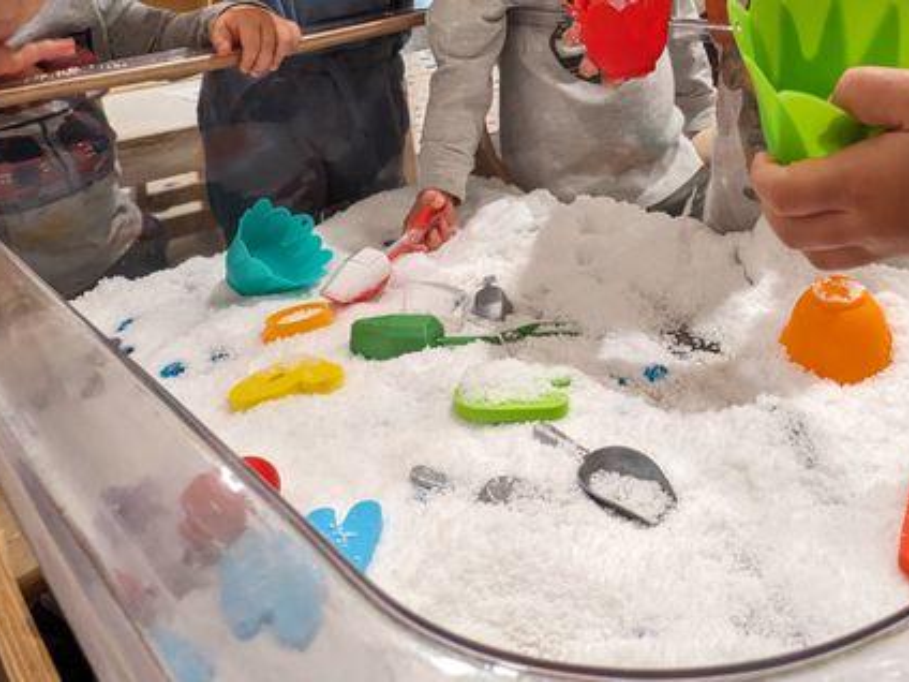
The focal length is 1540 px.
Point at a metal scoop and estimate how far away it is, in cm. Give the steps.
Pixel: (614, 472)
Opposite edges: (537, 427), (669, 509)
Size in the image = √((669 - 537)² + (509 - 427)²) = 155 px
True size ≈ 11.6 cm
Distance = focal length · true size / size in the image = 1540 · 11.6 / 155 = 115.3 cm
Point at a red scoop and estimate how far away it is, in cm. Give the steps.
Pixel: (376, 264)
Opposite edges: (331, 301), (436, 215)
Size in the image = √((436 - 331)² + (301 - 215)²) = 136 px
True size ≈ 13.2 cm
Distance = focal length · true size / size in the image = 1540 · 13.2 / 136 = 149.5 cm
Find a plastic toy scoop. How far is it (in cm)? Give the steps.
Pixel: (431, 335)
Opposite edges: (350, 337), (575, 331)
Size in the image = √((575 - 350)² + (337 - 331)²) = 225 px
True size ≈ 20.0 cm
Distance = focal length · true size / size in the image = 1540 · 20.0 / 225 = 136.9 cm
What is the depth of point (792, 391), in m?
1.243
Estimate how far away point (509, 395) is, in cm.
123.8
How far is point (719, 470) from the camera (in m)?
1.164
